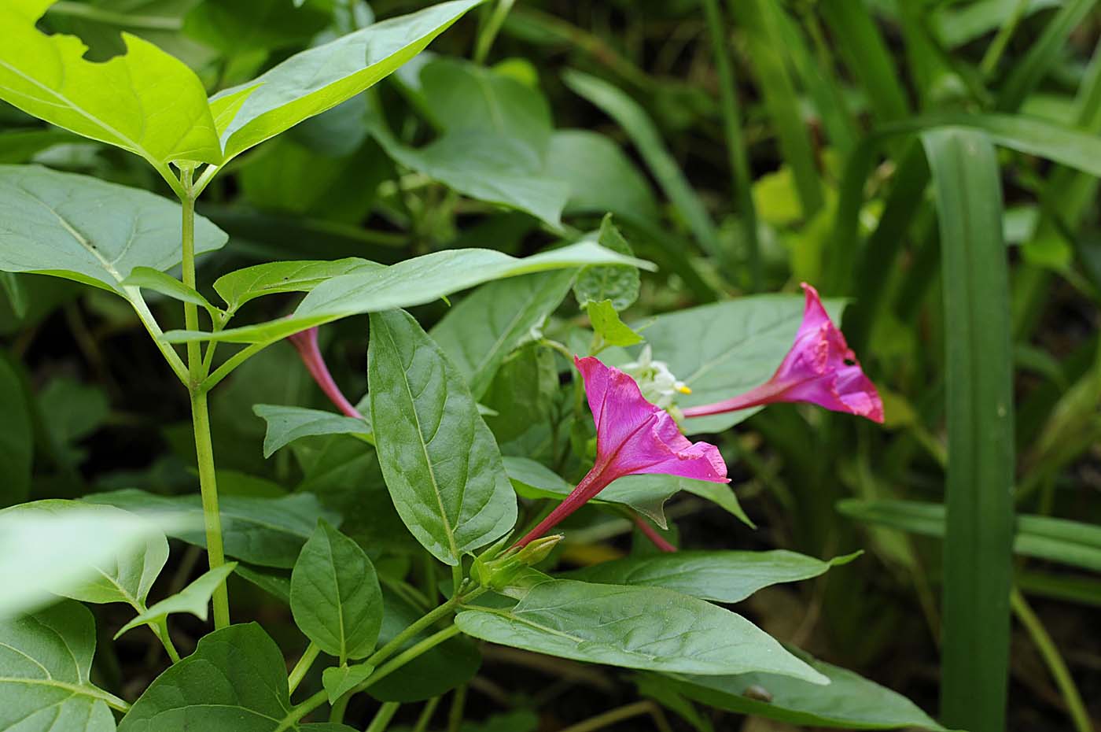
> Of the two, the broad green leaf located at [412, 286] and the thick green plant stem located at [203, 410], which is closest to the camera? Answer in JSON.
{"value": "broad green leaf"}
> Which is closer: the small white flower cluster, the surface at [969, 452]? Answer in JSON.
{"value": "small white flower cluster"}
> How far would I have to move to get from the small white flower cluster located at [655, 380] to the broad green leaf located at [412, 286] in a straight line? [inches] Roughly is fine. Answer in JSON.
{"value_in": 3}
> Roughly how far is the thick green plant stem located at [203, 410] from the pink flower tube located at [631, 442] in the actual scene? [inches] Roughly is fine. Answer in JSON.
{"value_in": 3}
